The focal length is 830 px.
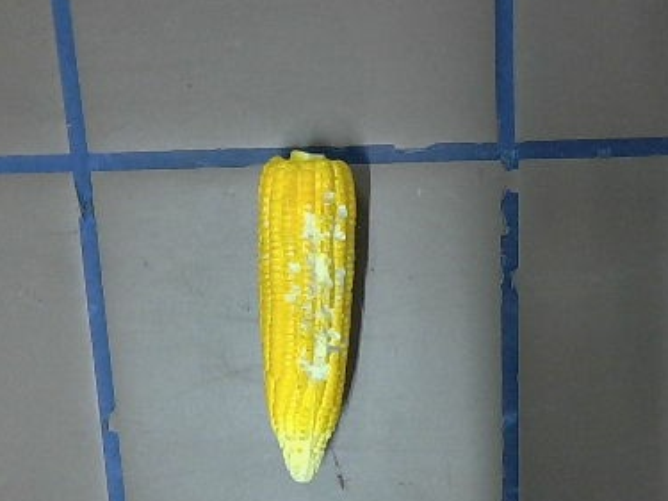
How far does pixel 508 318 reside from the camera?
47.1 cm

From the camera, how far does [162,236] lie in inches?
19.34

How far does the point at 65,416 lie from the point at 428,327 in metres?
0.226

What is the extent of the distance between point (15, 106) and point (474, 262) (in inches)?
10.55

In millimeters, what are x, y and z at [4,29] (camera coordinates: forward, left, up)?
(482, 175, 118)

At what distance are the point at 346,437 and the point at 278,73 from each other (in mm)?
213

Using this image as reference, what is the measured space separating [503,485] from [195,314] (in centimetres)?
21.0

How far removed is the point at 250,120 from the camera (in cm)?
47.3

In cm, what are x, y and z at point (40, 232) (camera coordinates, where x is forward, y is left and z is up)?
(50.0, 16.6, 0.9)

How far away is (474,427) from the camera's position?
1.590 feet

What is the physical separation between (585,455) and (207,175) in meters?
0.273

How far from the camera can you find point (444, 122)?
18.05 inches

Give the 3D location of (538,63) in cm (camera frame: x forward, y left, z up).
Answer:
(44.6, -11.0, 10.0)

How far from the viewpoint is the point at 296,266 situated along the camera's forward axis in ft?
1.422

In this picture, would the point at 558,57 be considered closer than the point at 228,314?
Yes

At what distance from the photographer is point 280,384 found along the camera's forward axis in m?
0.451

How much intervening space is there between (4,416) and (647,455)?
38.7 cm

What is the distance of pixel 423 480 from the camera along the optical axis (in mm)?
495

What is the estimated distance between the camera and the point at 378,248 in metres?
0.475

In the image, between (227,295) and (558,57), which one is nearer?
(558,57)

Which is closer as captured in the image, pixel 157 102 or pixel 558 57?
pixel 558 57
